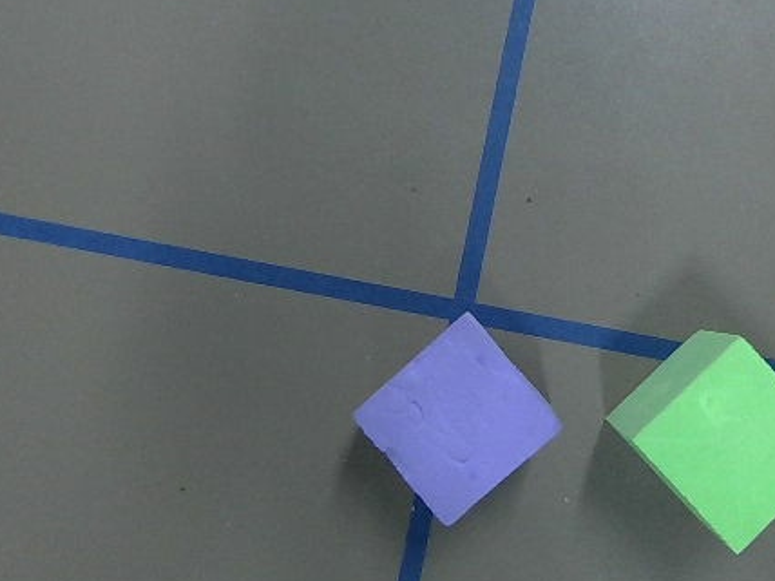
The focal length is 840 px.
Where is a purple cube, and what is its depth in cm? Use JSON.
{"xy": [457, 420], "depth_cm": 32.7}
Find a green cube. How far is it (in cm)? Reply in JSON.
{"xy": [730, 438], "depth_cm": 32.5}
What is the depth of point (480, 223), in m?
0.391
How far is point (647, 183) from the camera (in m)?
0.392
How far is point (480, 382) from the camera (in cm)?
32.8
